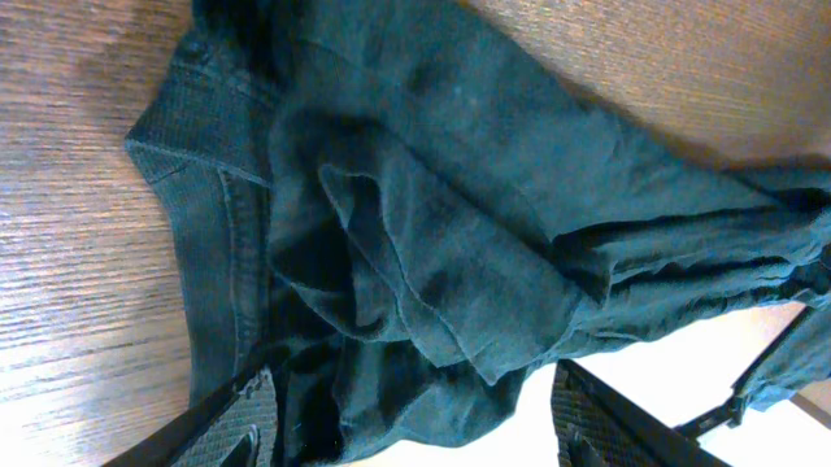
Distance from the claw tips to the dark fabric near (446, 232) is estimated at 55 mm.
